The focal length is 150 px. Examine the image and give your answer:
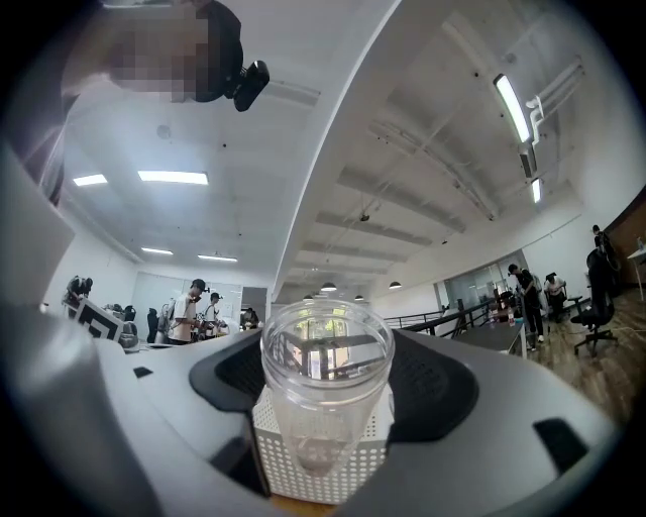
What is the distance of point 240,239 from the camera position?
4.566 m

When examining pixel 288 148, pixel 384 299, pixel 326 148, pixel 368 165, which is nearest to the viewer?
pixel 326 148

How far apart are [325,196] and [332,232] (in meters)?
3.280

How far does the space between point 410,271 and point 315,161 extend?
20.510 ft

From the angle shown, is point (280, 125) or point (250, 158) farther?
point (250, 158)

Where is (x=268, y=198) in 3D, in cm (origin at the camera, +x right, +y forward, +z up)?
(-129.3, 312.6, 129.1)

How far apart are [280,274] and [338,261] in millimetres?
3344

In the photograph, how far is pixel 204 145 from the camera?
178.9 cm

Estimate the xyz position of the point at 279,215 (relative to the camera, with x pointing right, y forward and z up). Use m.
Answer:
(-1.230, 3.692, 1.049)

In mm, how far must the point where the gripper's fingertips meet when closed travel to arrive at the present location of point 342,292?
7720

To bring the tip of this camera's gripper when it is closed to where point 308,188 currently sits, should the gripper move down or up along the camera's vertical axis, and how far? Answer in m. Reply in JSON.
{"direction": "up", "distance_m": 0.604}

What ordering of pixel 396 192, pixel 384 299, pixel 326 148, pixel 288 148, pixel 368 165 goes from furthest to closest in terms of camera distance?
pixel 384 299 > pixel 396 192 > pixel 368 165 > pixel 288 148 > pixel 326 148

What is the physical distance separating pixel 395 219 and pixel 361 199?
4.573ft

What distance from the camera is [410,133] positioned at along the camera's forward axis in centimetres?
168.1

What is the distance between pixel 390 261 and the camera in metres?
6.031

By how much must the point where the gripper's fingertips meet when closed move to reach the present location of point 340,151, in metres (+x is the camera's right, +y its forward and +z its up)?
(0.088, 0.777, 0.737)

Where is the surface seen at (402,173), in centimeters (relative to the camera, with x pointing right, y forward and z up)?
(141.9, 257.3, 161.6)

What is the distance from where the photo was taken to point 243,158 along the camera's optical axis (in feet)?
7.134

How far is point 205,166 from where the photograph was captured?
214.4 centimetres

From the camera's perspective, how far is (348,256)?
5915 millimetres

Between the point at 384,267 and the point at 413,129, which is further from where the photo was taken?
the point at 384,267

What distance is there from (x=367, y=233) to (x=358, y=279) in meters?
3.529

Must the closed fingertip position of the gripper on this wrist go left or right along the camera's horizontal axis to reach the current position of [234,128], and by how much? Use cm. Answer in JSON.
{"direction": "left", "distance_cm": 138.5}

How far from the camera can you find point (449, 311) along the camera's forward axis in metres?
4.085

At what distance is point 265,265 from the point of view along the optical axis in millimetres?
5477

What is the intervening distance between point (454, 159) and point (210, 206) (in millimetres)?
5245

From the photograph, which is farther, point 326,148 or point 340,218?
point 340,218
